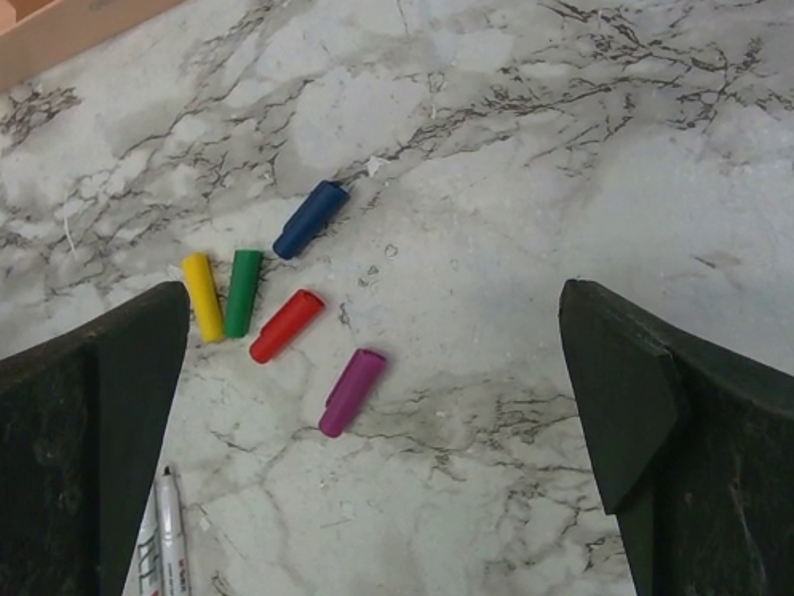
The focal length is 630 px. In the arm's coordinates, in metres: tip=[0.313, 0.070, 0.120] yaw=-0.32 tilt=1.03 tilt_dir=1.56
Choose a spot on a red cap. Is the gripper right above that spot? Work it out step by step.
Red cap: pixel (297, 312)
Where the gripper would land: (501, 280)
Error right in the image ≈ -0.088 m
Error up in the image ≈ -0.013 m
Image right, in the arm's axes = (cos(yaw), sin(yaw)) = (cos(-0.32), sin(-0.32)) = (0.949, -0.315)
Image up, in the arm's axes = (-sin(yaw), cos(yaw)) = (0.315, 0.949)
Move = error right × image right + error up × image up = -0.088 × (0.949, -0.315) + (-0.013) × (0.315, 0.949) = (-0.088, 0.015) m
New position = tip + move = (0.313, 0.070) + (-0.088, 0.015) = (0.225, 0.085) m
Distance to move = √((-0.088)² + 0.015²) = 0.089 m
Lined up (within 0.02 m)? 0.089 ≥ 0.02, so no
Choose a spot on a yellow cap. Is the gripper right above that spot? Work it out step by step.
Yellow cap: pixel (195, 264)
Where the gripper would land: (501, 280)
Error right in the image ≈ -0.146 m
Error up in the image ≈ 0.008 m
Image right, in the arm's axes = (cos(yaw), sin(yaw)) = (cos(-0.32), sin(-0.32)) = (0.949, -0.315)
Image up, in the arm's axes = (-sin(yaw), cos(yaw)) = (0.315, 0.949)
Move = error right × image right + error up × image up = -0.146 × (0.949, -0.315) + 0.008 × (0.315, 0.949) = (-0.136, 0.054) m
New position = tip + move = (0.313, 0.070) + (-0.136, 0.054) = (0.177, 0.124) m
Distance to move = √((-0.136)² + 0.054²) = 0.146 m
Lined up (within 0.02 m)? 0.146 ≥ 0.02, so no
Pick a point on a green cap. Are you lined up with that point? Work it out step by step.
Green cap: pixel (245, 277)
Where the gripper would land: (501, 280)
Error right in the image ≈ -0.117 m
Error up in the image ≈ 0.001 m
Image right, in the arm's axes = (cos(yaw), sin(yaw)) = (cos(-0.32), sin(-0.32)) = (0.949, -0.315)
Image up, in the arm's axes = (-sin(yaw), cos(yaw)) = (0.315, 0.949)
Move = error right × image right + error up × image up = -0.117 × (0.949, -0.315) + 0.001 × (0.315, 0.949) = (-0.111, 0.038) m
New position = tip + move = (0.313, 0.070) + (-0.111, 0.038) = (0.202, 0.108) m
Distance to move = √((-0.111)² + 0.038²) = 0.117 m
Lined up (within 0.02 m)? 0.117 ≥ 0.02, so no
